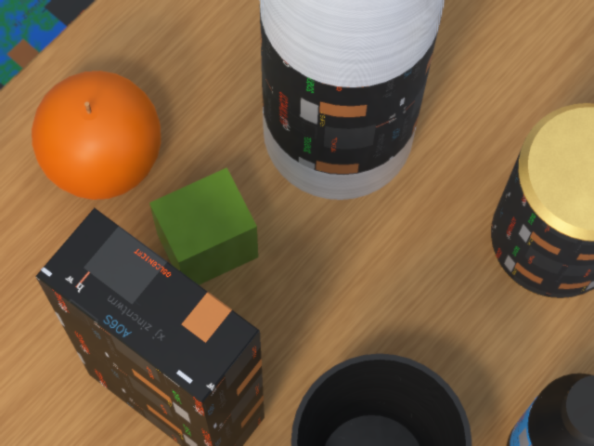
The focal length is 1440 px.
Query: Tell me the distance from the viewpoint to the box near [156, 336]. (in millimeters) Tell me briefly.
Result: Depth: 610mm.
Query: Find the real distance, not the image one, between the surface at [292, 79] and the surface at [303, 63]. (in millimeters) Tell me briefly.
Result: Straight line: 25mm.
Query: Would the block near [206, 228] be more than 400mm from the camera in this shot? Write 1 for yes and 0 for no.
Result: 1
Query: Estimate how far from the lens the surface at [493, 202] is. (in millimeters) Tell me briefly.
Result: Its depth is about 830mm.
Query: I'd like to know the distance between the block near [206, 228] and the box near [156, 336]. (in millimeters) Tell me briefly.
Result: About 163mm apart.
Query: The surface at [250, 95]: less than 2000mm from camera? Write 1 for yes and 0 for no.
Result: 1
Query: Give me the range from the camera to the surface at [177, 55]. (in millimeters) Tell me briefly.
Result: The camera is 859mm from the surface at [177, 55].
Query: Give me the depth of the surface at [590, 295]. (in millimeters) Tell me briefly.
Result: Maybe 813mm.
